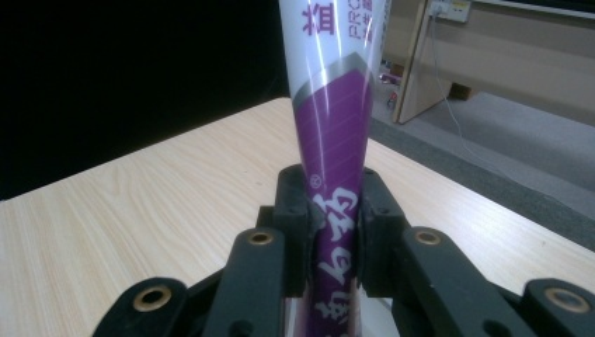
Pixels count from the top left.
For the spot at pixel column 397, row 122 versus the spot at pixel column 483, row 44, the deeper object is the spot at pixel column 397, row 122.
The Euclidean distance from the spot at pixel column 448, row 54 to the spot at pixel column 538, row 275 measures 1.4m.
The depth of the spot at pixel column 476, row 117 is 1.9m.
The range offset of the spot at pixel column 569, row 61 beyond the spot at pixel column 567, row 305 is 1.1m.
Checking the spot at pixel column 448, row 54 against the spot at pixel column 538, row 275, the one with less depth is the spot at pixel column 538, row 275.
